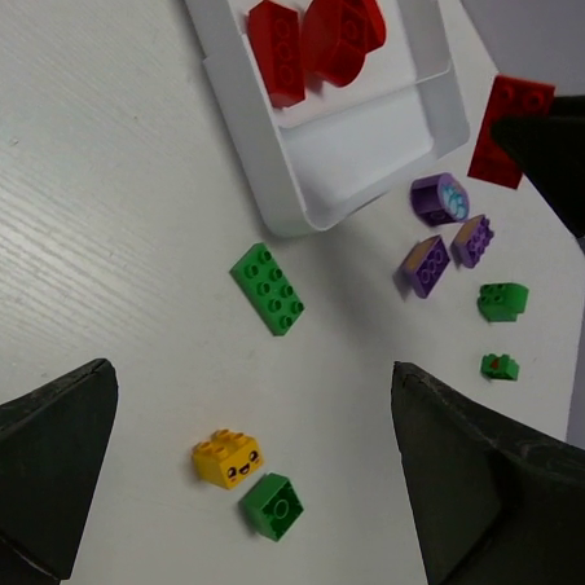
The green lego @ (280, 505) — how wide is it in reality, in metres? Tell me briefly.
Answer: Width-wise, the green lego @ (280, 505) comes in at 0.039 metres.
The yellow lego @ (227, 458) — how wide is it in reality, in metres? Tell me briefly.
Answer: Width-wise, the yellow lego @ (227, 458) comes in at 0.043 metres.
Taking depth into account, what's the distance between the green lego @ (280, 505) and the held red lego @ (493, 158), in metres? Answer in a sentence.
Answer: A straight line from the green lego @ (280, 505) to the held red lego @ (493, 158) would be 0.267 metres long.
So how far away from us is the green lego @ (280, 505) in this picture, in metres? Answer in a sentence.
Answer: The distance from the camera to the green lego @ (280, 505) is 0.361 metres.
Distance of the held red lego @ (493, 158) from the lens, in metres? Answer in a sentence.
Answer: The image puts the held red lego @ (493, 158) at a depth of 0.294 metres.
